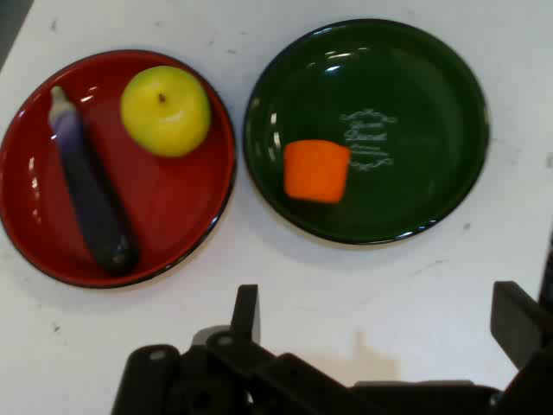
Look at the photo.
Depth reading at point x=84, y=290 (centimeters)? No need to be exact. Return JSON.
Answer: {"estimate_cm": 51}
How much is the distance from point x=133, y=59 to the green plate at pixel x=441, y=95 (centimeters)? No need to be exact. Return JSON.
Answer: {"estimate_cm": 31}
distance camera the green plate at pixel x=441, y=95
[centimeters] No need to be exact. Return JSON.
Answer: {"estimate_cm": 51}
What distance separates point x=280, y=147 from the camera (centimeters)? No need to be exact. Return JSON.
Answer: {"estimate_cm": 52}
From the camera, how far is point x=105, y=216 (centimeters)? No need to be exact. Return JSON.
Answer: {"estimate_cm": 48}
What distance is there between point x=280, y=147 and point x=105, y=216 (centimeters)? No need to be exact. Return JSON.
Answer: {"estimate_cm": 18}
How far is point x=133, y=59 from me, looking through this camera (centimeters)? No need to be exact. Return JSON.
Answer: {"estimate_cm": 53}
